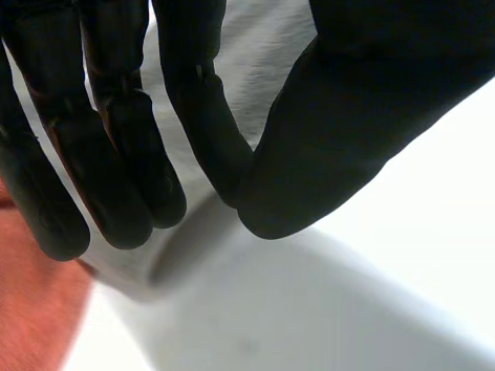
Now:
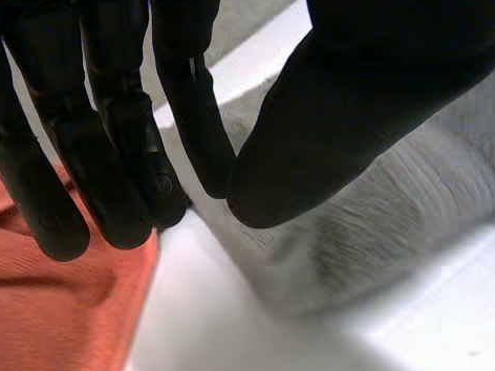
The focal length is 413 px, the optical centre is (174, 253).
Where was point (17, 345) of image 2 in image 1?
[4, 247]
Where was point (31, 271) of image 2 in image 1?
[3, 194]
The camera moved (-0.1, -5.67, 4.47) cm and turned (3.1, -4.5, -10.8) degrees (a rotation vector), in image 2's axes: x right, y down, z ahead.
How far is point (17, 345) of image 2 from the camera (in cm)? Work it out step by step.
In image 1: (4, 247)
Lens distortion: small
With the camera's turn undone = (4, 247) rotated by (-3.1, 4.5, 10.8) degrees = (43, 241)
Disparity in y = 241 - 345 = -104 px
Pixels from centre = 241 - 253 = -12 px
Depth = (focal length * move down - pixels from centre * move ahead) / disparity = (413 * (-5.67) - (-12) * 4.47) / (-104) = (-2341.71 - (-53.64)) / (-104) = -2288.07 / (-104) = 22.0 cm
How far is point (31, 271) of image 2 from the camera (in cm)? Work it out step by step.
In image 1: (3, 194)
Lens distortion: small
With the camera's turn undone = (3, 194) rotated by (-3.1, 4.5, 10.8) degrees = (52, 191)
Disparity in y = 191 - 271 = -80 px
Pixels from centre = 191 - 253 = -62 px
Depth = (focal length * move down - pixels from centre * move ahead) / disparity = (413 * (-5.67) - (-62) * 4.47) / (-80) = (-2341.71 - (-277.14)) / (-80) = -2064.57 / (-80) = 25.8 cm
